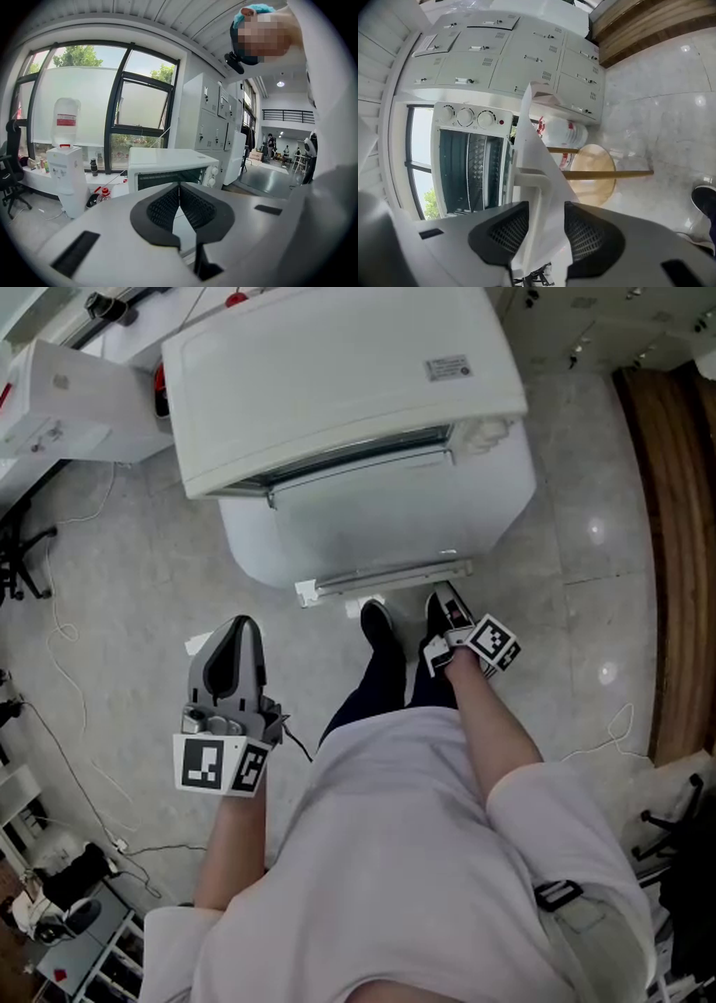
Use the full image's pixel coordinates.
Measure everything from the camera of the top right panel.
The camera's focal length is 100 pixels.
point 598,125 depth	88.8 centimeters
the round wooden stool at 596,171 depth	34.4 centimeters
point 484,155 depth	32.9 centimeters
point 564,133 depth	96.3 centimeters
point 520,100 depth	71.1 centimeters
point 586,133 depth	101.9 centimeters
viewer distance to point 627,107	61.4 centimeters
